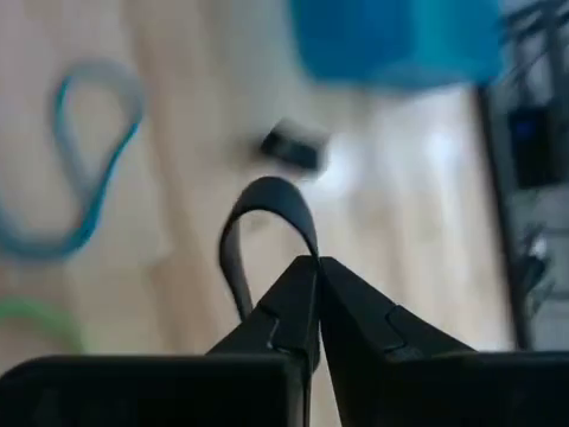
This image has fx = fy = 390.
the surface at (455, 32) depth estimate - 33 cm.
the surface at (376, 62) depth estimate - 21 cm.
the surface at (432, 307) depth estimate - 34 cm.
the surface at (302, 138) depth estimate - 23 cm.
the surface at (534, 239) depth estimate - 315 cm.
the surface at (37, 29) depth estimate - 15 cm.
